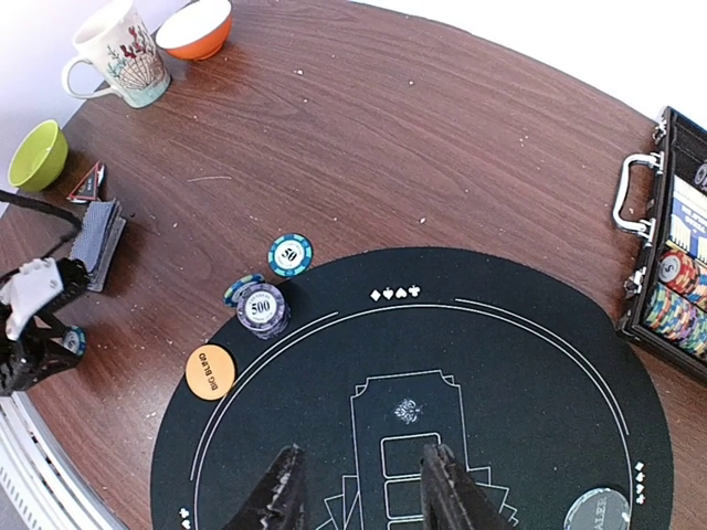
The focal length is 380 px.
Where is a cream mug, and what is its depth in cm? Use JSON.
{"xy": [114, 41], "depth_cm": 32.8}
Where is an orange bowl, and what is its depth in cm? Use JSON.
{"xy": [192, 35], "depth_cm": 41.0}
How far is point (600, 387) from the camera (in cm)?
26.2
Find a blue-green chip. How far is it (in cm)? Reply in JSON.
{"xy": [291, 253], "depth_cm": 33.4}
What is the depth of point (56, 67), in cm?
43.6
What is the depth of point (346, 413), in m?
0.281
